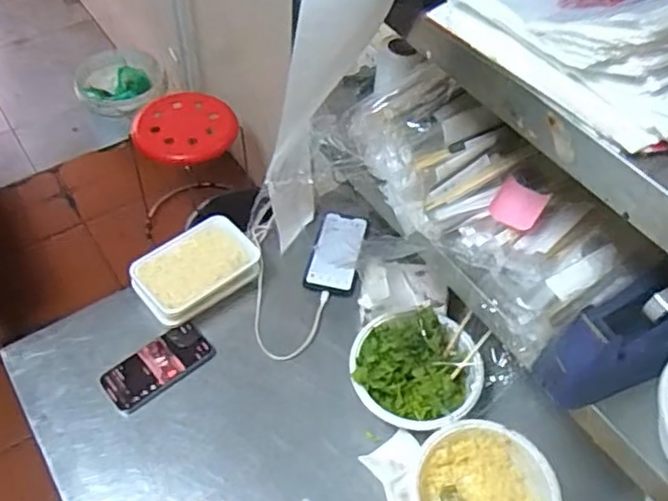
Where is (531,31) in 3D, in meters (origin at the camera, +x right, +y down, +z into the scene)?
(0.156, -0.173, 0.506)

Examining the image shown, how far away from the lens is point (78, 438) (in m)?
0.830

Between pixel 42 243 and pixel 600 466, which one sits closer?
pixel 600 466

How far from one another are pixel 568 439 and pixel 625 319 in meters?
0.306

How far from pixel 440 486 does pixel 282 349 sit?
0.287 m

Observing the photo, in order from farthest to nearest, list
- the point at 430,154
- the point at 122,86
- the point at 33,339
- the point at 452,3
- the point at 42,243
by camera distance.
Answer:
the point at 122,86, the point at 42,243, the point at 33,339, the point at 430,154, the point at 452,3

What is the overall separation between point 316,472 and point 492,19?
566 mm

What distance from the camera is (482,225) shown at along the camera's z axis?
73.9 centimetres

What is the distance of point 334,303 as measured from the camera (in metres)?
0.973

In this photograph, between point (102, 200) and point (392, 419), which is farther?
point (102, 200)

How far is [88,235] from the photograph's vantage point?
7.404ft

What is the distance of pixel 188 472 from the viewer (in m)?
0.805

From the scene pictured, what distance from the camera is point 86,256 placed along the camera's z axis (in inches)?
89.13

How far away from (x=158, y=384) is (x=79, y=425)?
0.365 feet

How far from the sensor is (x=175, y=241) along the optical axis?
97.6 cm

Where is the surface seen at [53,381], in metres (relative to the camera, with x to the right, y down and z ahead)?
(-0.389, 0.182, 0.889)

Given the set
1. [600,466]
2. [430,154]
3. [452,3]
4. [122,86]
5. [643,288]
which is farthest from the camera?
[122,86]

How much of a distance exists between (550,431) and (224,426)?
435 mm

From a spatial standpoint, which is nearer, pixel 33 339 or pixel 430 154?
pixel 430 154

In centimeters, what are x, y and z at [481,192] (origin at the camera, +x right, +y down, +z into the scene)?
(17.5, -6.8, 75.4)

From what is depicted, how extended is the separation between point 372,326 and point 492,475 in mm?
247

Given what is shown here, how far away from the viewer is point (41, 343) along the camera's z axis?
92.0 cm

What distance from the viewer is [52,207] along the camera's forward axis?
2249mm
